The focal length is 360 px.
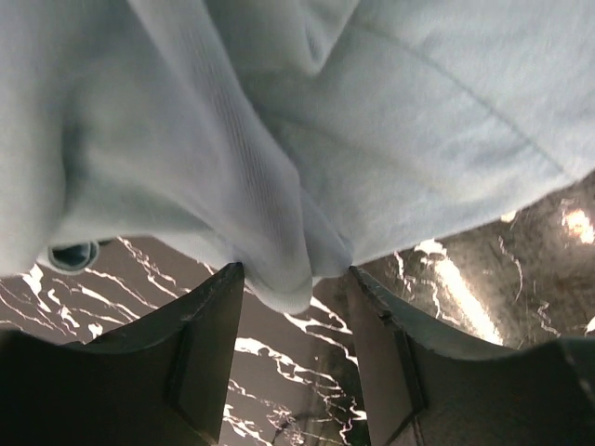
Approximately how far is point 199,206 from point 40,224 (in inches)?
1.62

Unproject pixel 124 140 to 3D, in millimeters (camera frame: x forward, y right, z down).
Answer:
(90, -44, -22)

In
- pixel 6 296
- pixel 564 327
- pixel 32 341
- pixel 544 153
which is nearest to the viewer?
pixel 32 341

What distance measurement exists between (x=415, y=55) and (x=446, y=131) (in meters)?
0.03

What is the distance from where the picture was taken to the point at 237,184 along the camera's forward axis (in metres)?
0.10

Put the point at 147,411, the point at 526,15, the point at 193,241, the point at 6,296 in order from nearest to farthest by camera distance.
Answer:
the point at 147,411
the point at 526,15
the point at 193,241
the point at 6,296

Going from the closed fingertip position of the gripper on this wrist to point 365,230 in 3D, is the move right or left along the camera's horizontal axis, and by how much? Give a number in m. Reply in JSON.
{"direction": "right", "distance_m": 0.030}

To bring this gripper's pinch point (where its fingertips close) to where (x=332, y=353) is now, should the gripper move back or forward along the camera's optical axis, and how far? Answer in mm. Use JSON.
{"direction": "forward", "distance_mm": 58}

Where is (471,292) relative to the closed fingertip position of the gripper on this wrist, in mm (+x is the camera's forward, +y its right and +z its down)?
(11, 79, 10)

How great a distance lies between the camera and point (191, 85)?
0.08 m

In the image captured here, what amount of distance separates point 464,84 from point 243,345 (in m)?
0.18

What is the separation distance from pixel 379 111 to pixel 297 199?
38mm

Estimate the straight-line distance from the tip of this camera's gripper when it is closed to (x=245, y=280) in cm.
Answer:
2.0

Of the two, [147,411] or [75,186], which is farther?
[75,186]

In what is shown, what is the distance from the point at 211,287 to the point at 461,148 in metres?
0.09

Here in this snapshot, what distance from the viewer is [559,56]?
0.324 ft

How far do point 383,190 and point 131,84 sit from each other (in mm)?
91

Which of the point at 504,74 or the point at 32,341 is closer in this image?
the point at 32,341

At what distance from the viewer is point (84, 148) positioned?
0.09 metres

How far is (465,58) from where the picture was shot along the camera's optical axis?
102mm

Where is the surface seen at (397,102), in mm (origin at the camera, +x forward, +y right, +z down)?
(112, 31, -39)

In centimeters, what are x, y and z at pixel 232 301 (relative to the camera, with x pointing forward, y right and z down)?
(12.6, -2.3, 2.6)

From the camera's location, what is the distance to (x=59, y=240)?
10.9 cm

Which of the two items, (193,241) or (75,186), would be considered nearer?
(75,186)

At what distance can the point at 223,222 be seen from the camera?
115 mm

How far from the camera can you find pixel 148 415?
0.06m

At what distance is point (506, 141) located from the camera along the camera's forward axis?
11.5cm
